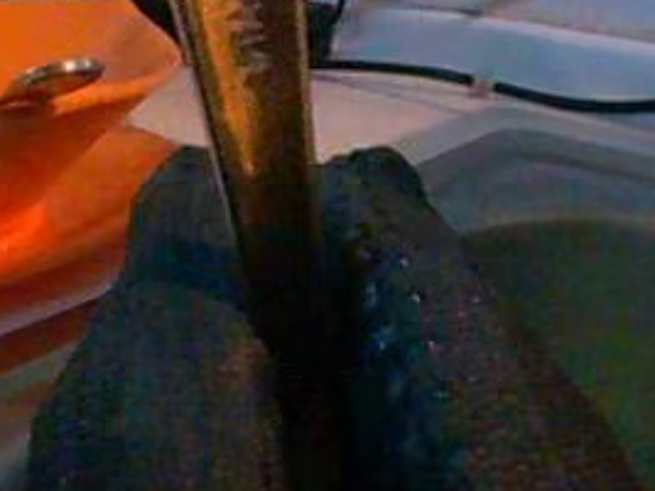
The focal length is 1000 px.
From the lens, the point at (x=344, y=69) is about 53 centimetres away.
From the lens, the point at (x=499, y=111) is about 47 centimetres away.
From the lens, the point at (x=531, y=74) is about 49 centimetres away.
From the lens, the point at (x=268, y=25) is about 7 centimetres away.
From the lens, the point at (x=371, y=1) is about 55 centimetres away.
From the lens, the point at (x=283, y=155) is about 7 centimetres away.
